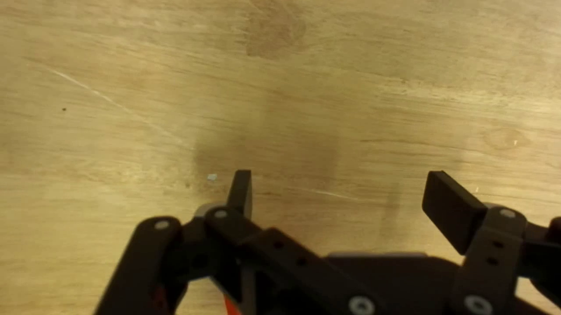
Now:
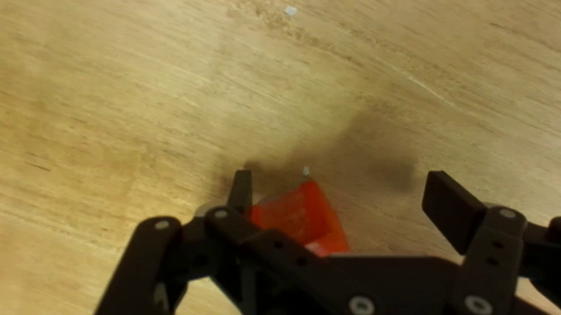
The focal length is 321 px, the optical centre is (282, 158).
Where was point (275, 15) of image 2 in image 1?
[201, 183]
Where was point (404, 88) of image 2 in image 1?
[316, 200]
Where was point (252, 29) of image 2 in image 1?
[187, 197]
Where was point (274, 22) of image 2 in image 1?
[202, 188]
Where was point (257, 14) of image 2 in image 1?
[188, 187]
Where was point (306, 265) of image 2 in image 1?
on the gripper
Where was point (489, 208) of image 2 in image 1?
on the gripper
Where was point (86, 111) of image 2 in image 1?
[72, 295]
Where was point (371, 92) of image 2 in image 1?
[293, 209]
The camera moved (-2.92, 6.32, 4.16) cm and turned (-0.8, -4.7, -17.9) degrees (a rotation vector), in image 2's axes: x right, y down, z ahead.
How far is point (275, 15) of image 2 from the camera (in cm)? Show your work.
In image 1: (201, 183)
Lens distortion: small
With the camera's turn undone = (201, 183) rotated by (0.8, 4.7, 17.9) degrees = (225, 157)
Disparity in y = 157 - 15 = 142 px
Pixels from centre = 157 - 158 = -1 px
Depth = (focal length × move down - pixels from centre × move ahead) / disparity = (321 × 6.32 - (-1) × 4.16) / 142 = (2028.72 - (-4.16)) / 142 = 2032.88 / 142 = 14.3 cm
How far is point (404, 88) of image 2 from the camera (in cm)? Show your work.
In image 1: (316, 200)
Lens distortion: small
With the camera's turn undone = (316, 200) rotated by (0.8, 4.7, 17.9) degrees = (328, 209)
Disparity in y = 209 - 88 = 121 px
Pixels from centre = 209 - 158 = 51 px
Depth = (focal length × move down - pixels from centre × move ahead) / disparity = (321 × 6.32 - 51 × 4.16) / 121 = (2028.72 - 212.16) / 121 = 1816.56 / 121 = 15.0 cm
